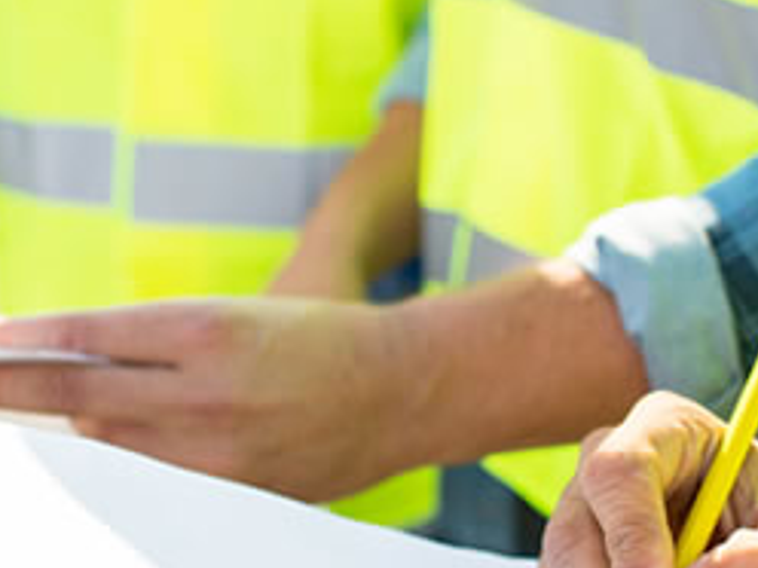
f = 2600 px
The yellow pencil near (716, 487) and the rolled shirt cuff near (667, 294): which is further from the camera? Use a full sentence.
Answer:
Of the yellow pencil near (716, 487) and the rolled shirt cuff near (667, 294), the one sitting further away is the rolled shirt cuff.
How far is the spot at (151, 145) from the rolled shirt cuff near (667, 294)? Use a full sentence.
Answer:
The segment joining the spot at (151, 145) and the rolled shirt cuff near (667, 294) has a length of 38.1 centimeters.
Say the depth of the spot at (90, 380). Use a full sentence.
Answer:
Looking through the camera, the spot at (90, 380) is about 95.9 centimeters away.
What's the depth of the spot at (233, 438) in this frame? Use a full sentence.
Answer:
The photo places the spot at (233, 438) at a depth of 95.9 centimeters.
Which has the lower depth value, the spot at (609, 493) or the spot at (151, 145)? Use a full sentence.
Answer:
In this photo, of the spot at (609, 493) and the spot at (151, 145), the one closer to the camera is the spot at (609, 493).
